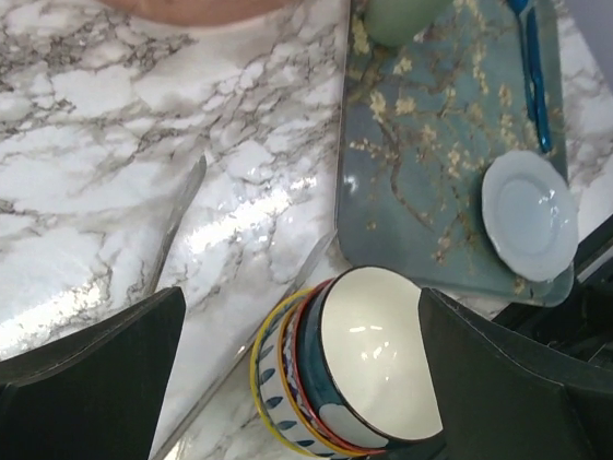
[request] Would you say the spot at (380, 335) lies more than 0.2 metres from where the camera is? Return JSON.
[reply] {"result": true}
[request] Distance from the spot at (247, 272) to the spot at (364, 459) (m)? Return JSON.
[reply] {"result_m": 0.191}
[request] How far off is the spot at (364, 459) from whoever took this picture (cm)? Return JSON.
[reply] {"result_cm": 36.1}
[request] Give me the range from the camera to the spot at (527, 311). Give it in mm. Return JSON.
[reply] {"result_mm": 467}
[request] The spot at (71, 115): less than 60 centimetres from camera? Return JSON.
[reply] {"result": true}
